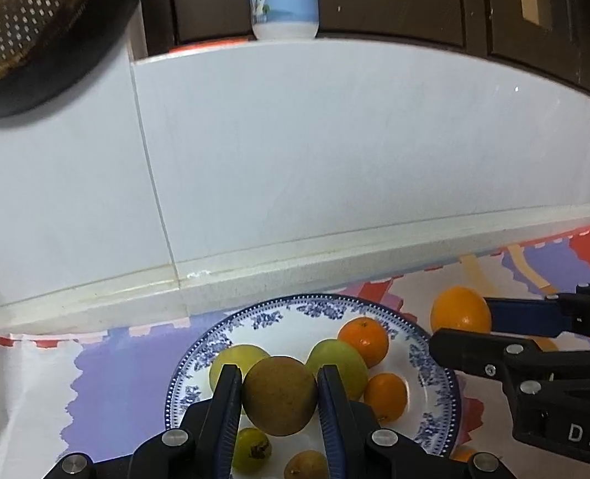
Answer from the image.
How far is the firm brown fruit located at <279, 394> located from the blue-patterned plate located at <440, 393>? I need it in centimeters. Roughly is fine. 17 cm.
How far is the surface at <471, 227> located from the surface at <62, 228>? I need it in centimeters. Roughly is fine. 44 cm.
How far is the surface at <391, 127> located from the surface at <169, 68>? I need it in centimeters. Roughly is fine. 20 cm.
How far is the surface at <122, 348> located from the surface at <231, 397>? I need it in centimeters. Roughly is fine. 24 cm.
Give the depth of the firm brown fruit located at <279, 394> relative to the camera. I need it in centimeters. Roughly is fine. 10 cm.
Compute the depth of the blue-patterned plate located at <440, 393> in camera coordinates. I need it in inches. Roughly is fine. 8 in.
